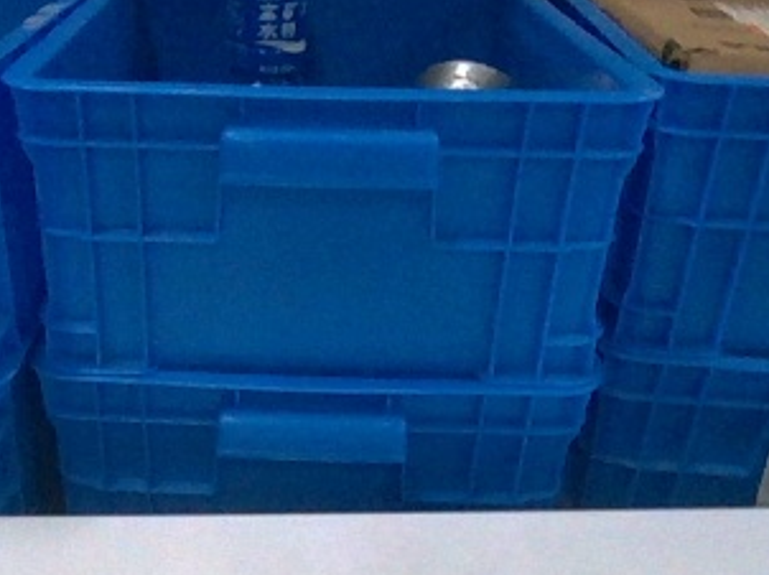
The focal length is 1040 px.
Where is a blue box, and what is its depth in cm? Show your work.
Pixel: (350, 225)
Opposite edges: (35, 164), (626, 174)
Span in the image = √((626 - 35)² + (174 - 164)²) = 591 px
True span ≈ 29.0 cm
Distance = focal length · true span / span in the image = 1040 · 29.0 / 591 = 51.0 cm
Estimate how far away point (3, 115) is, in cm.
50.8
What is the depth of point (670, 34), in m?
0.59
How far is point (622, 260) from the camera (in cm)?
58.0
